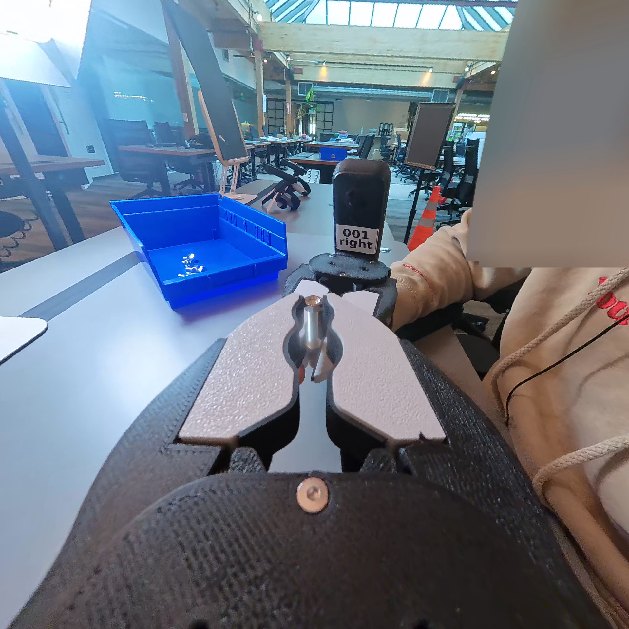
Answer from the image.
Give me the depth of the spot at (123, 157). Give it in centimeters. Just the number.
306.0
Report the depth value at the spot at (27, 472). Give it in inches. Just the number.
8.0
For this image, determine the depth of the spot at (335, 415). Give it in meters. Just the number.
0.070
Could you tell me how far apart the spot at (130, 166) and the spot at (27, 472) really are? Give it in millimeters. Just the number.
4021
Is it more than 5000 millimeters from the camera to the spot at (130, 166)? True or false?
false
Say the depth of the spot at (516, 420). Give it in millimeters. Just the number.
244
